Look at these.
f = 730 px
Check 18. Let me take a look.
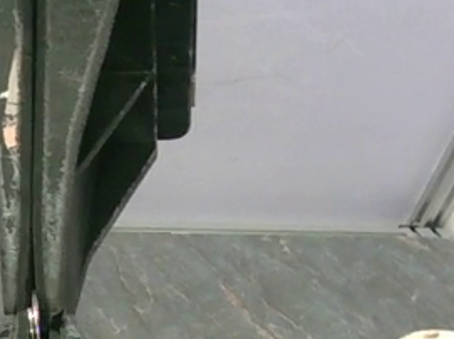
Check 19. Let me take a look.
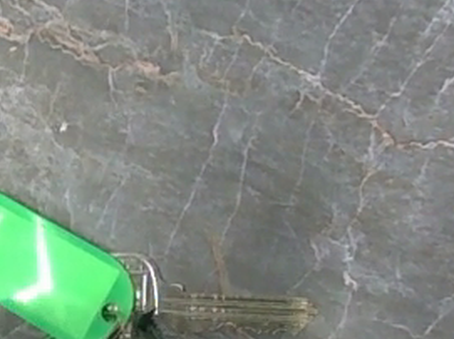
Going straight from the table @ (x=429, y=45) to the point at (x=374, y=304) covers 0.055 m.
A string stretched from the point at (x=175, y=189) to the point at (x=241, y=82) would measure 0.027 m.
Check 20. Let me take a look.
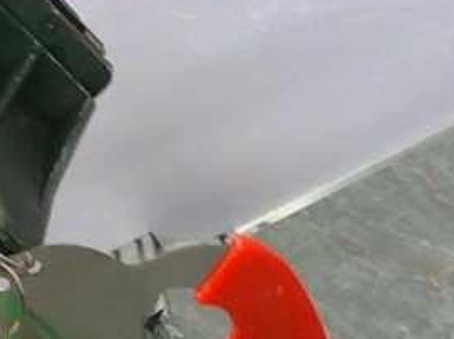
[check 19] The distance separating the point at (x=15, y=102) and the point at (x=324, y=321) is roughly 0.083 m.
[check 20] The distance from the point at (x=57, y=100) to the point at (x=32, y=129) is 0.016 m.
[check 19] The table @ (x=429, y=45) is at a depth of 0.167 m.
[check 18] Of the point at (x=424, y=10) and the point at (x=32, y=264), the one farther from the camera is the point at (x=424, y=10).
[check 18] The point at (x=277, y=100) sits 0.848 m from the camera.
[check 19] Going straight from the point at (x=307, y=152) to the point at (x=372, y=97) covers 0.017 m.
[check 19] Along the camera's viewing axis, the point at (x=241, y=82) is 0.165 m out.
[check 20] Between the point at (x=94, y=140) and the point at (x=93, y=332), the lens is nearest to the point at (x=93, y=332).
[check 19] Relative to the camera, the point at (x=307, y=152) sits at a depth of 0.164 m.
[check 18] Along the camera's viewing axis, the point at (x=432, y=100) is 0.925 m out.
